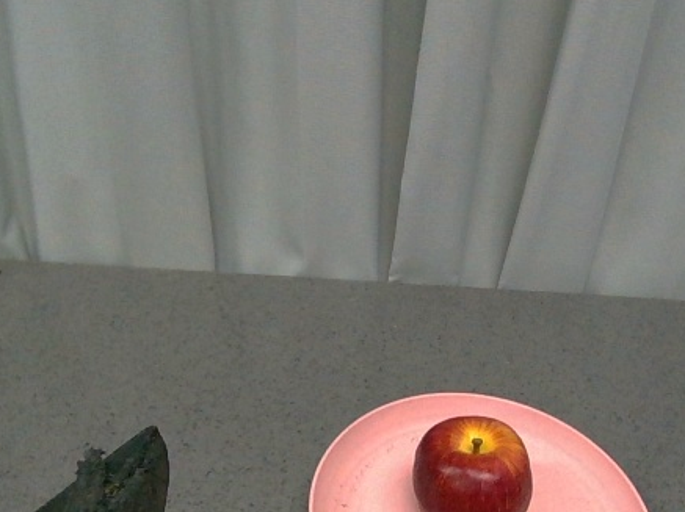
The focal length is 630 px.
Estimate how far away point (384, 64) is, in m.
0.606
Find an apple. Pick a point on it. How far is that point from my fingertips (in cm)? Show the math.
Where the fingertips would meet: pixel (427, 447), depth ≈ 10.2 cm
Apple: pixel (471, 457), depth ≈ 38.6 cm
Ahead = object depth − fingertip depth = 38.6 − 10.2 = 28.4 cm
Right of the fingertips ≈ 5.6 cm
Down from the fingertips ≈ 5.8 cm
Total distance = √(ahead² + right² + down²) = √(28.4² + 5.6² + 5.8²) = 29.5 cm
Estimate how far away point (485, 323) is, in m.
0.660
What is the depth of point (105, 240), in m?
0.711
